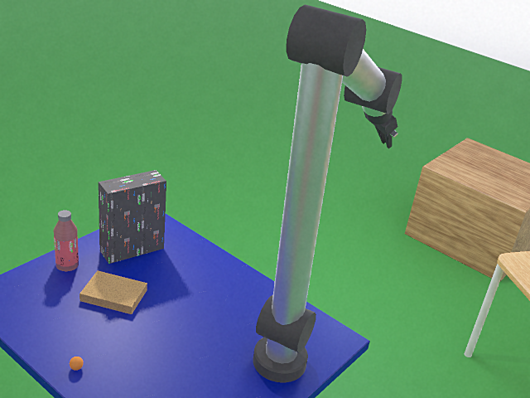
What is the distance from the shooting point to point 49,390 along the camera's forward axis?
136.9 centimetres

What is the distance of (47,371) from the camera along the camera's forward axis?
1.385 m

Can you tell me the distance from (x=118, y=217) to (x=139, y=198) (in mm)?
69

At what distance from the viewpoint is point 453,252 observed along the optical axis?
120.34 inches

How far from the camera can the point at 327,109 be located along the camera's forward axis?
1.093m

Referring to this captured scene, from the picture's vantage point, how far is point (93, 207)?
10.169 feet

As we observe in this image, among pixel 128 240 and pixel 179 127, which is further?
pixel 179 127

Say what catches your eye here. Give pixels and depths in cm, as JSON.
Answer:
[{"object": "bottle", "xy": [65, 242], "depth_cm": 161.3}]

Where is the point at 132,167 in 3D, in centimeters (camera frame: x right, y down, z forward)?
(-67.6, -16.3, 344.8)

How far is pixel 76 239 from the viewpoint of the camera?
5.362 ft

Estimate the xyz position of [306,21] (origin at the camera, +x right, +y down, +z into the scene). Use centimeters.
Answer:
(6.4, -26.9, 102.6)

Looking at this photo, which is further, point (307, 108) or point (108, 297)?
point (108, 297)

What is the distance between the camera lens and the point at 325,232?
3.139 metres

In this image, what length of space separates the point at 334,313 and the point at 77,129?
1877mm

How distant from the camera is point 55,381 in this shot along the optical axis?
136.7 centimetres

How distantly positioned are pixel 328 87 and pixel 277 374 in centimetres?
64.8

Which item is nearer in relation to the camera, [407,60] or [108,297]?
[108,297]

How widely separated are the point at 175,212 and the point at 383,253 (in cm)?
97.0
